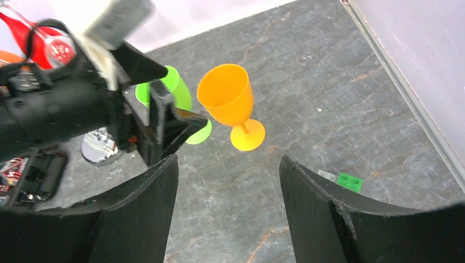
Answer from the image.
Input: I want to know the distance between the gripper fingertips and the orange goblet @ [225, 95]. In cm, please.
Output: ~26.5 centimeters.
